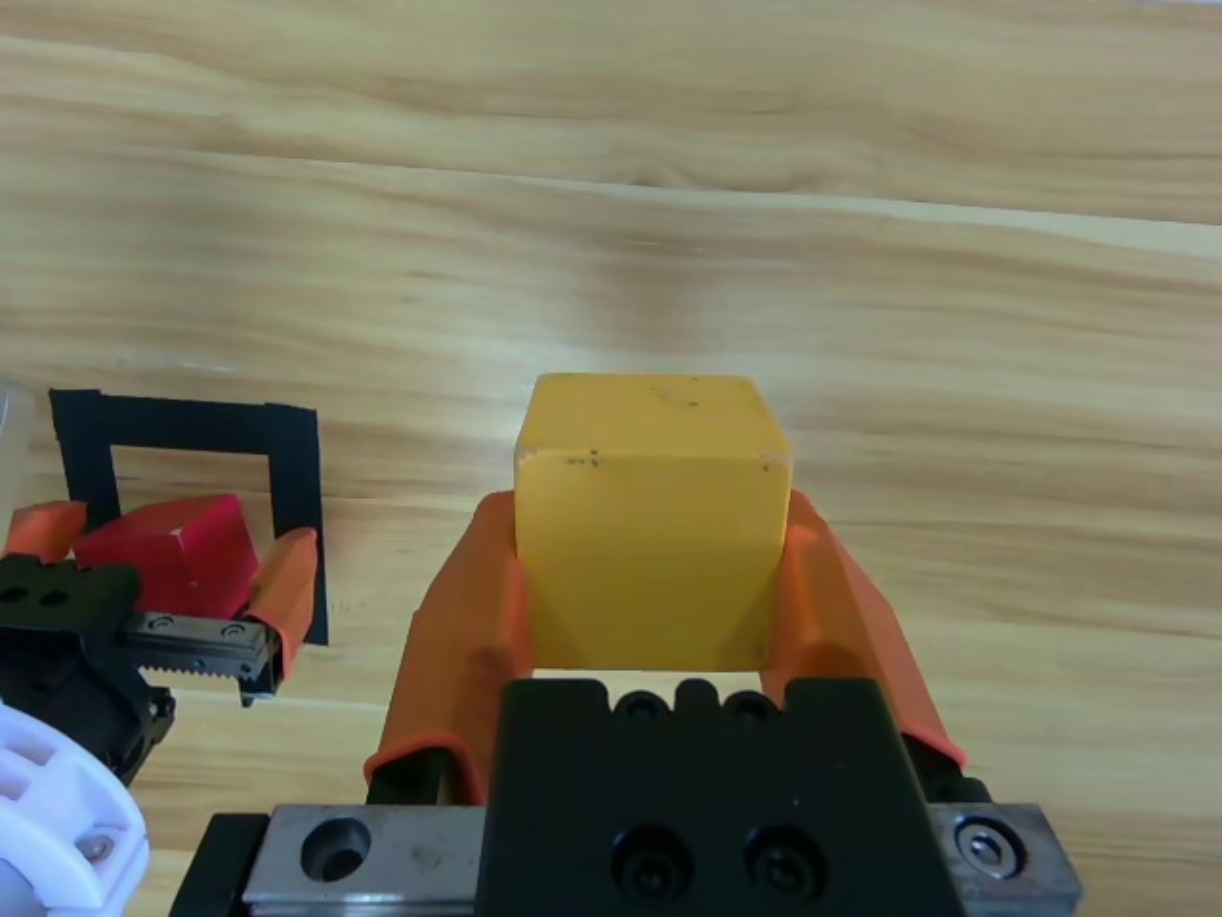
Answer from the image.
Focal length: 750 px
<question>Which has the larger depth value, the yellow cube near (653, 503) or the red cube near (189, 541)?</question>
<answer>The red cube.</answer>
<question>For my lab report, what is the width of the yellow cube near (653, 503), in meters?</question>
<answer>0.041 m.</answer>
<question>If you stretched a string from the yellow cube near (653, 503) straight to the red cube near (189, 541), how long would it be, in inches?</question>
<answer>8.4 in.</answer>
